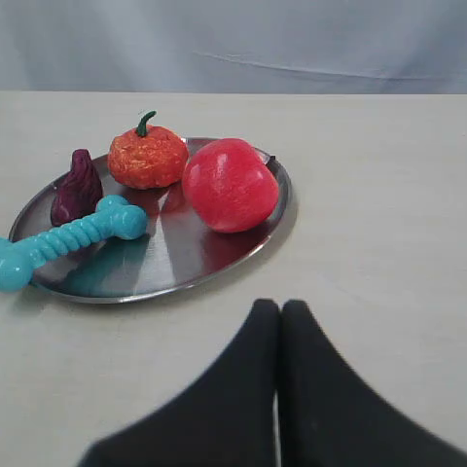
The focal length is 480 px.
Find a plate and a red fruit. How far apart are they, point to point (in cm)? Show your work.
Plate: at (178, 253), depth ≈ 40.9 cm
Red fruit: at (230, 187), depth ≈ 38.5 cm
Difference in the image plane ≈ 7.2 cm
Depth difference = 40.9 − 38.5 = 2.4 cm
Straight-line distance = √(difference in the image plane² + depth difference²) = √(7.2² + 2.4²) = 7.6 cm
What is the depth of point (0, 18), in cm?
108.8
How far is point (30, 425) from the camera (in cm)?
29.4
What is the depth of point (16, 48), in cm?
112.3
